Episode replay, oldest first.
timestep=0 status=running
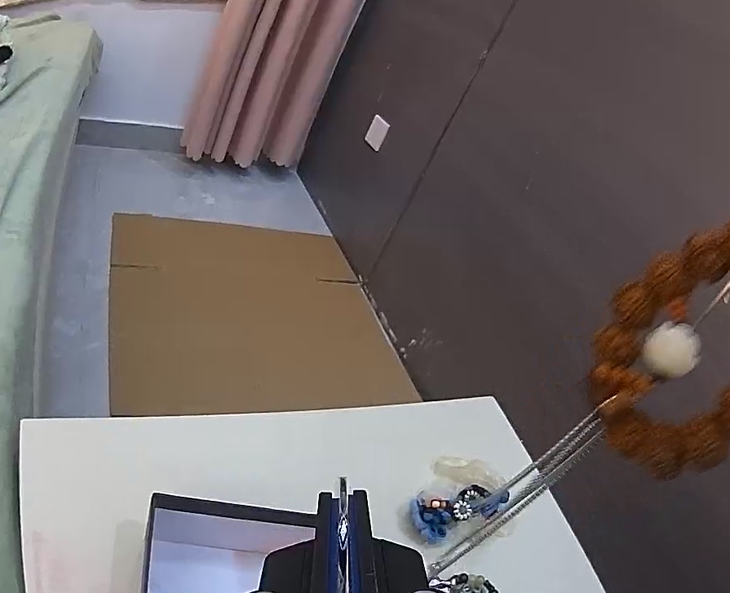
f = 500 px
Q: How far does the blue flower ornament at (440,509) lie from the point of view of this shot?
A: 13.2 inches
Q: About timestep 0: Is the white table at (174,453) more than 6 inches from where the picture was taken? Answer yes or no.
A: yes
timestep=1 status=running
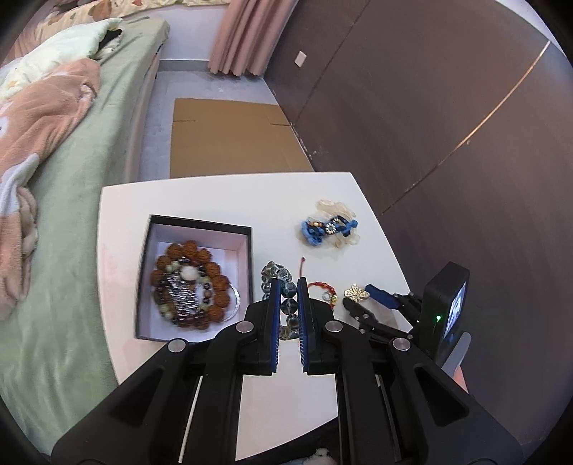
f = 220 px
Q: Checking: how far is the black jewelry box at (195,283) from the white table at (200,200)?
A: 4.6 inches
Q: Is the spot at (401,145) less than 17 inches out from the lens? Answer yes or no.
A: no
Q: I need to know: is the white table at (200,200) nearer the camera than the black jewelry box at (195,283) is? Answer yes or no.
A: no
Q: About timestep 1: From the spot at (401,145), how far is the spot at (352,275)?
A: 22.8 inches
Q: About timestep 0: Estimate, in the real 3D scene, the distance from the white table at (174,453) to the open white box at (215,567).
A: 3.5 inches
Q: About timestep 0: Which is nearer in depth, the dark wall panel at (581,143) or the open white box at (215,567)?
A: the open white box
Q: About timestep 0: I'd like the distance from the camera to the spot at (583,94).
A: 33.2 inches
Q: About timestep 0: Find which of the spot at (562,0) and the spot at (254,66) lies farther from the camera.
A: the spot at (254,66)
